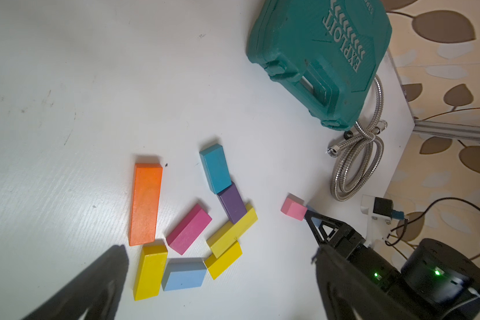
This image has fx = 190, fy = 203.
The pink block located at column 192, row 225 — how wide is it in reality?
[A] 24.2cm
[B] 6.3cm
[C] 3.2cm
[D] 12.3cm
[C] 3.2cm

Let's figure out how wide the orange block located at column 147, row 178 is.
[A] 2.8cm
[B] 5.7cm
[A] 2.8cm

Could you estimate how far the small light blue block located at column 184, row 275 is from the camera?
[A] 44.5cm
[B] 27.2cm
[B] 27.2cm

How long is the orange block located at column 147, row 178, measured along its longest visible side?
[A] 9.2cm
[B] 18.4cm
[A] 9.2cm

